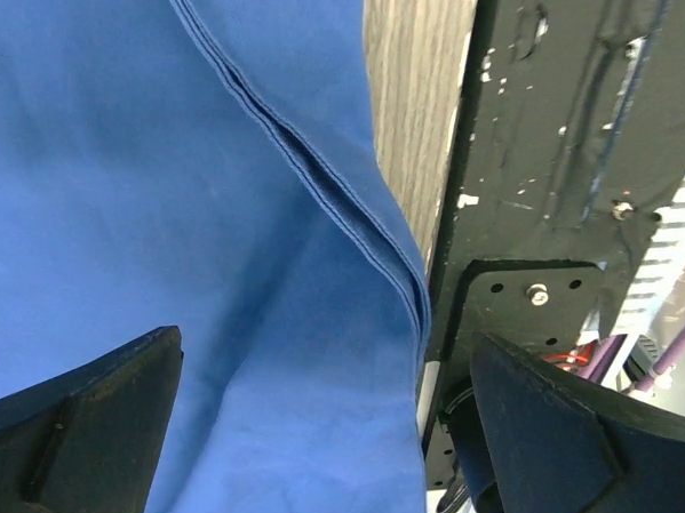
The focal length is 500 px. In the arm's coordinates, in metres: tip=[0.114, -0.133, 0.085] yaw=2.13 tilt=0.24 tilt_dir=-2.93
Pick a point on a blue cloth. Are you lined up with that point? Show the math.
Blue cloth: pixel (116, 183)
Where the gripper would land: (312, 222)
Offset right in the picture ≈ -0.075 m
Offset up in the picture ≈ 0.019 m
Picture right, in the arm's axes = (cos(yaw), sin(yaw)) = (cos(2.13), sin(2.13)) = (-0.531, 0.848)
Picture up, in the arm's axes = (-sin(yaw), cos(yaw)) = (-0.848, -0.531)
Move = offset right × picture right + offset up × picture up = -0.075 × (-0.531, 0.848) + 0.019 × (-0.848, -0.531) = (0.024, -0.074) m
Target = tip + move = (0.114, -0.133) + (0.024, -0.074) = (0.138, -0.207) m
Distance to move = √(0.024² + (-0.074)²) = 0.078 m
Lined up (within 0.02 m)? 0.078 ≥ 0.02, so no
